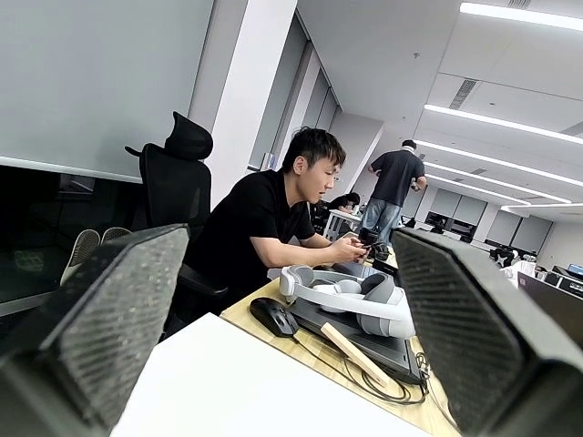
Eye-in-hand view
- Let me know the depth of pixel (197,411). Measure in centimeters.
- 28.5 centimeters.
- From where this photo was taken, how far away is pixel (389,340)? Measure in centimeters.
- 52.9 centimeters.
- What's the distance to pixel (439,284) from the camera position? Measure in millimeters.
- 69 millimeters.
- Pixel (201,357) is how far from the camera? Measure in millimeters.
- 364 millimeters.
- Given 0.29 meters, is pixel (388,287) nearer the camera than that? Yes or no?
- No.
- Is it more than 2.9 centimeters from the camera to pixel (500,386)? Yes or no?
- Yes.
